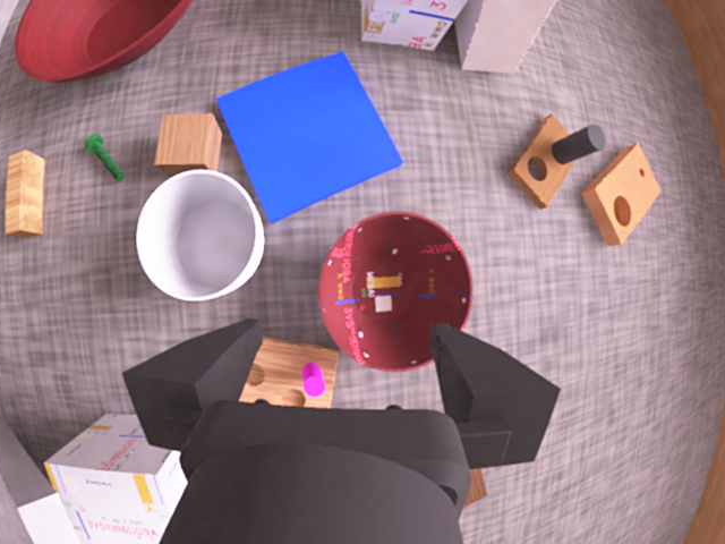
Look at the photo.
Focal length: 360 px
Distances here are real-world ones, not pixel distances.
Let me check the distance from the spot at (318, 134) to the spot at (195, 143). 8.7 centimetres
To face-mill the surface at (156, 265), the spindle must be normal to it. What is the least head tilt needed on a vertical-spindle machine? 89°
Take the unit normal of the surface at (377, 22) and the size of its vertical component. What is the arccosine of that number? 90°
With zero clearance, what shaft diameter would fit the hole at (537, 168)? 2.3 centimetres
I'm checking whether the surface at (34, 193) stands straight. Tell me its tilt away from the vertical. 0°
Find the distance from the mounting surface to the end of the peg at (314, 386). 3.6 centimetres
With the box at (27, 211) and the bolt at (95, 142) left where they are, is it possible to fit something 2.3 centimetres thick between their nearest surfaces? yes
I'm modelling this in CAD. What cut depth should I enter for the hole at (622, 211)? 1.7 centimetres
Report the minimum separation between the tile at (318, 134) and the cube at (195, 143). 0.6 centimetres
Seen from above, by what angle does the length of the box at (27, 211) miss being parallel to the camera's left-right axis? 82°
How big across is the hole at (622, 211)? 3.2 centimetres
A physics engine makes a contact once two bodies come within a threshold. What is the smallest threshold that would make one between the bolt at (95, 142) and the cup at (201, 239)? 6.0 centimetres
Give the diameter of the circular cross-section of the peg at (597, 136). 2.3 centimetres
